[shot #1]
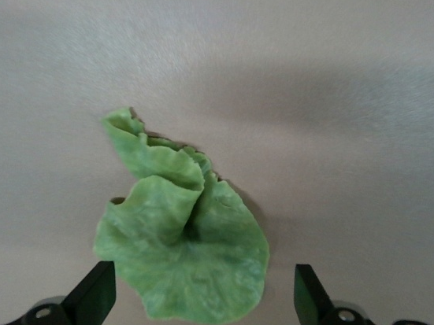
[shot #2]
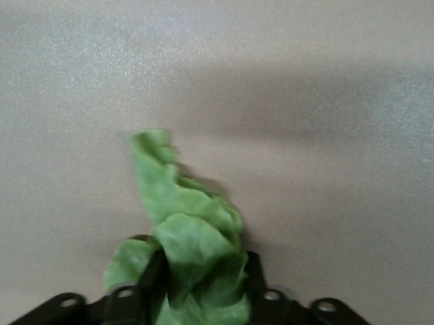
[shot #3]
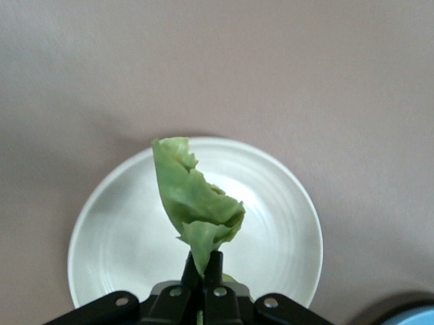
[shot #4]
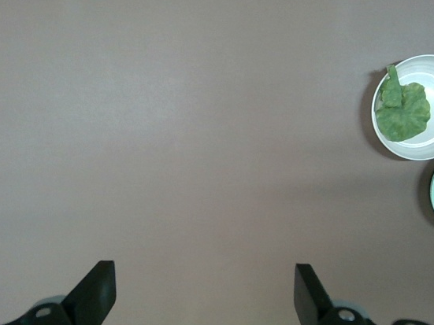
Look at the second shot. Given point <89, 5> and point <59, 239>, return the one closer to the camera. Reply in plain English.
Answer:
Point <89, 5> is closer.
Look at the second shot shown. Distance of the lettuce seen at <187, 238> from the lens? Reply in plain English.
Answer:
It's 13.5 cm away.
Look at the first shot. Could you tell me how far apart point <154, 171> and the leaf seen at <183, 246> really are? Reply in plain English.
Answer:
Around 5.4 cm, point to point.
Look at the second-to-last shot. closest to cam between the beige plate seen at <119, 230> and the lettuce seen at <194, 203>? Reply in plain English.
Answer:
It looks like the lettuce is nearer.
